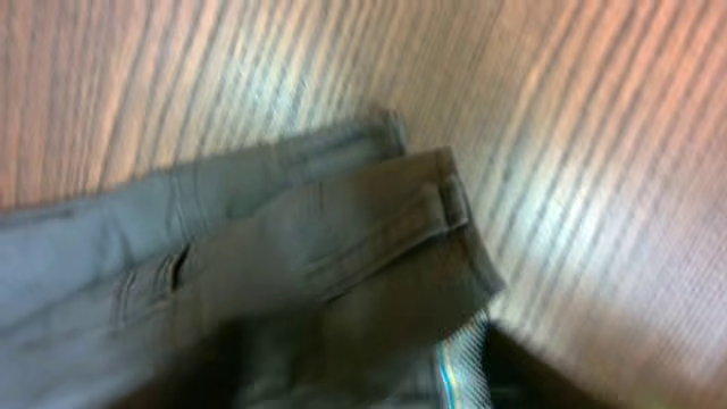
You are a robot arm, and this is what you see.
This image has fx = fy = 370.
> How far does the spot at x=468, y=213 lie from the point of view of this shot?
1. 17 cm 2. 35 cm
1. 17 cm
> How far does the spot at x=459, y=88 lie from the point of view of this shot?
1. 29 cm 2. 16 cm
2. 16 cm
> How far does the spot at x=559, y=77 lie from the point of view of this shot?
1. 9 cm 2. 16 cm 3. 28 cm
2. 16 cm
